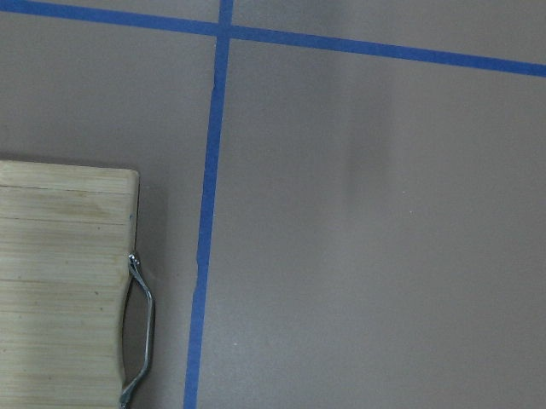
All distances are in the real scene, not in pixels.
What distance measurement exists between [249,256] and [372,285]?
0.105 metres

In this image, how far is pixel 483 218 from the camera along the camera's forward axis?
1.109ft

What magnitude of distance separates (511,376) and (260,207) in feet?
0.865

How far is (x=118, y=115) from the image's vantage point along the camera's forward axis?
30.8 cm

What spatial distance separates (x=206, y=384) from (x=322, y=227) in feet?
0.516

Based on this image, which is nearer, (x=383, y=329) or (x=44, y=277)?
(x=44, y=277)

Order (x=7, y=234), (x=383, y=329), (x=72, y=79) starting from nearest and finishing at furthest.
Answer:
(x=7, y=234) < (x=72, y=79) < (x=383, y=329)

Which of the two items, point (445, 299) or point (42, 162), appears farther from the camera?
point (445, 299)

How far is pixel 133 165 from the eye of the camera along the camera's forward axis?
0.309 m

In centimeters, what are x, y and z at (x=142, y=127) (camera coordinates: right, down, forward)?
(-10.4, -6.0, 30.9)

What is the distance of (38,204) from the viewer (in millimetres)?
285

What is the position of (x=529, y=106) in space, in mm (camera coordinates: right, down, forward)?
(221, -84, 341)

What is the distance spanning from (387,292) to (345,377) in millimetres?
78

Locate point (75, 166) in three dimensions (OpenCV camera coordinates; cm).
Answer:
(-14.6, -2.7, 28.9)

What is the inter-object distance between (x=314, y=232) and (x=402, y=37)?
0.178 m

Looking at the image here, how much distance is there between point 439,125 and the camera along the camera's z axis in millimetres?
333

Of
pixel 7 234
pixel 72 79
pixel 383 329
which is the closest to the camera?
pixel 7 234

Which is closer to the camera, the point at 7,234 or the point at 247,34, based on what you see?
the point at 7,234

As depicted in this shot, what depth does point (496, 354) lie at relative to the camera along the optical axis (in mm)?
340

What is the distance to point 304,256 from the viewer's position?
323mm

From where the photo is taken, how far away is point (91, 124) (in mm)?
306

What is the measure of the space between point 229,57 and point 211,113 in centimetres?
4.8

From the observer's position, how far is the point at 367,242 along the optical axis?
328mm
